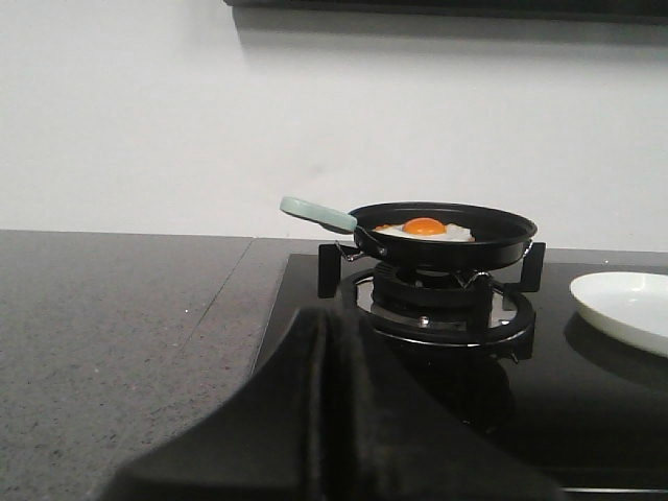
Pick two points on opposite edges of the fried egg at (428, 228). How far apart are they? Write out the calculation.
Actual span ≈ 8.4 cm
Edges: (386, 224), (470, 233)
Span in the image = sqrt((470 - 386)^2 + (233 - 224)^2) = 84 px
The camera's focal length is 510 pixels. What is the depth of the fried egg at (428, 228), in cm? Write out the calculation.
Depth = focal length * actual span / span in the image = 510 * 8.4 / 84 = 51.0 cm
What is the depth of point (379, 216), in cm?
52.5
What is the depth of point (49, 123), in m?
0.718
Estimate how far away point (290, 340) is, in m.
0.105
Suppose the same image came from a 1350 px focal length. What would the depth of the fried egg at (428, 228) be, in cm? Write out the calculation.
Depth = focal length * actual span / span in the image = 1350 * 8.4 / 84 = 135.0 cm
